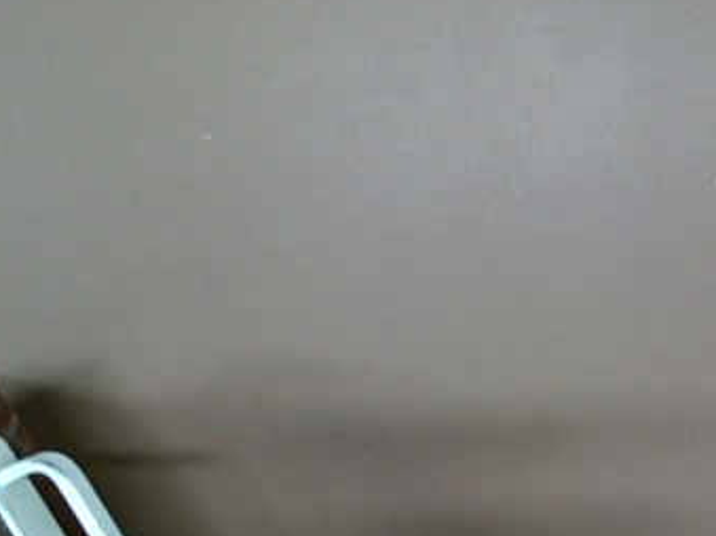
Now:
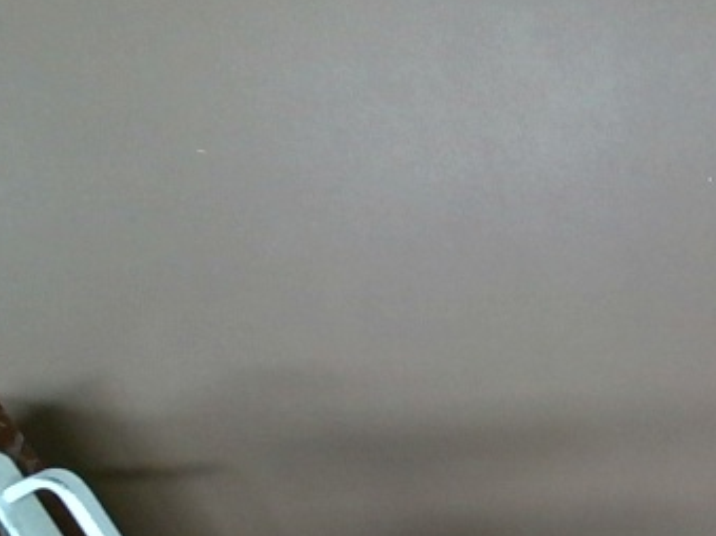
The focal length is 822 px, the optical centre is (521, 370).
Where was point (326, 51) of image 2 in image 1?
[336, 41]
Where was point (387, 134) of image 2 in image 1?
[395, 126]
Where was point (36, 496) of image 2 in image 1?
[30, 480]
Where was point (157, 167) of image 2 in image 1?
[162, 152]
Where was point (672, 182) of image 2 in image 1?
[679, 185]
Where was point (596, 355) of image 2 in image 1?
[597, 356]
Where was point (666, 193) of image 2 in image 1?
[672, 195]
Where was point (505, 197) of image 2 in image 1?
[511, 194]
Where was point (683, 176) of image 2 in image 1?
[690, 179]
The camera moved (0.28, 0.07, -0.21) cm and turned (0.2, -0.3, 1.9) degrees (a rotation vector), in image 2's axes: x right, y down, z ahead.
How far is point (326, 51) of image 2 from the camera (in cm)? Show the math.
Same point in image 1: (336, 41)
Lens distortion: small
Without the rotation = (336, 41) rotated by (-0.2, 0.3, -1.9) degrees = (330, 51)
Disparity in x = 330 - 326 = 4 px, too small to triangulate
Estimated depth ≈ 51.6 cm
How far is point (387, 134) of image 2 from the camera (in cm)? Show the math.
Same point in image 1: (395, 126)
Lens distortion: small
Without the rotation = (395, 126) rotated by (-0.2, 0.3, -1.9) degrees = (392, 134)
Disparity in x = 392 - 387 = 5 px, too small to triangulate
Estimated depth ≈ 52.6 cm
